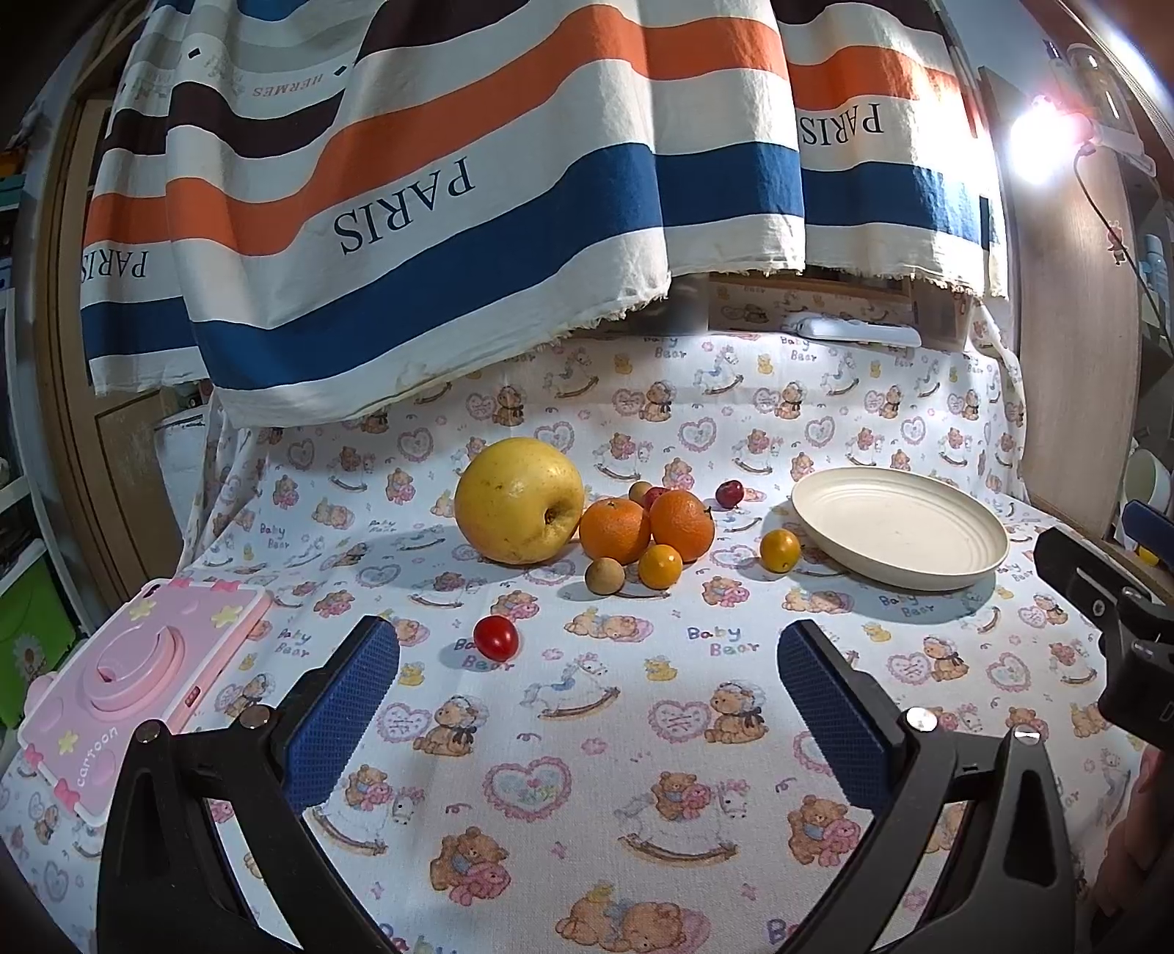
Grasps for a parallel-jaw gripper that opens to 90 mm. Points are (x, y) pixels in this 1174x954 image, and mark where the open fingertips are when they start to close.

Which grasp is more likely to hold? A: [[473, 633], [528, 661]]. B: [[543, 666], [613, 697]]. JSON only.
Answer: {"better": "A", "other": "misses"}

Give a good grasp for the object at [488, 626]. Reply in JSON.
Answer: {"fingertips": [[458, 656], [538, 640]]}

